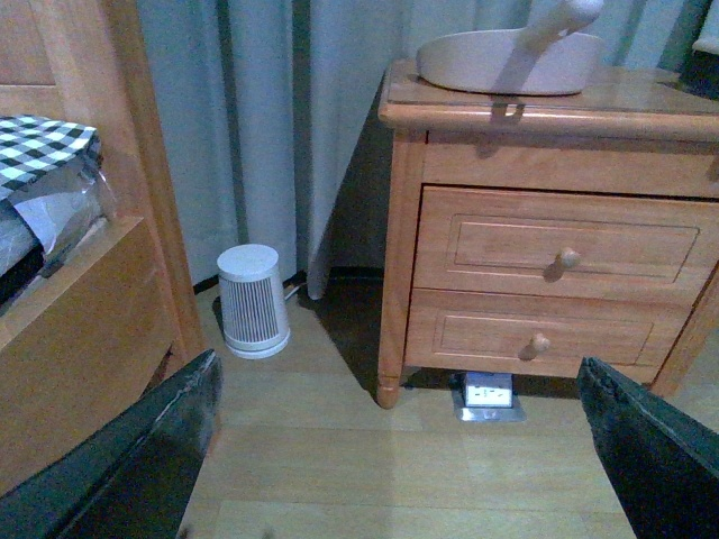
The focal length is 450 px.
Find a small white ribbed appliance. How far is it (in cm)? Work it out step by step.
Pixel: (255, 326)
Endpoints: (242, 245), (261, 358)
Size in pixels = sqrt((261 - 242)^2 + (358 - 245)^2) = 115 px
True size: about 22.5 cm
Distance from the camera = focal length * true size / size in pixels = 450 * 22.5 / 115 = 88.0 cm
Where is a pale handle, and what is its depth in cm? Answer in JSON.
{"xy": [567, 257], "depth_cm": 56.6}
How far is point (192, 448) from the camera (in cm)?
8.4
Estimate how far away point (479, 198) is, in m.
0.547
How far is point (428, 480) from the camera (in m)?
0.665
